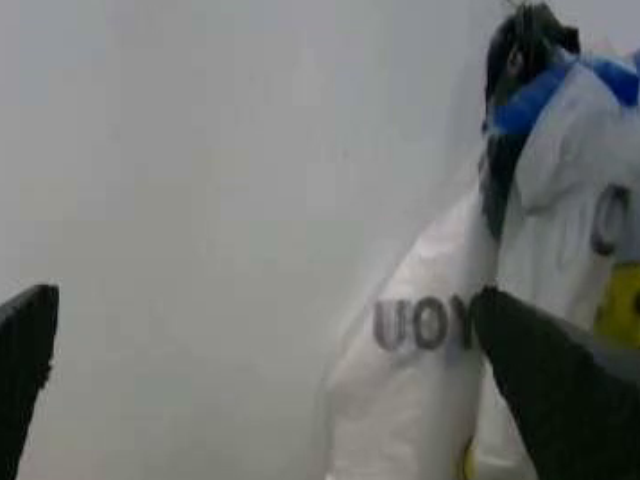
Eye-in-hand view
Camera-to-point (395, 124) range?
A: 73.9 centimeters B: 50.2 centimeters C: 108.9 centimeters
Answer:
B
Camera-to-point (77, 396) range?
A: 27.1 centimeters B: 46.5 centimeters C: 79.8 centimeters
Answer:
B
Camera-to-point (363, 181) range?
A: 340.4 centimeters B: 179.5 centimeters C: 94.7 centimeters D: 49.9 centimeters
Answer:
D
Camera-to-point (354, 258) range?
A: 30.6 centimeters B: 50.0 centimeters
Answer:
B
Camera-to-point (43, 265) range?
A: 45.6 centimeters B: 25.2 centimeters
Answer:
A
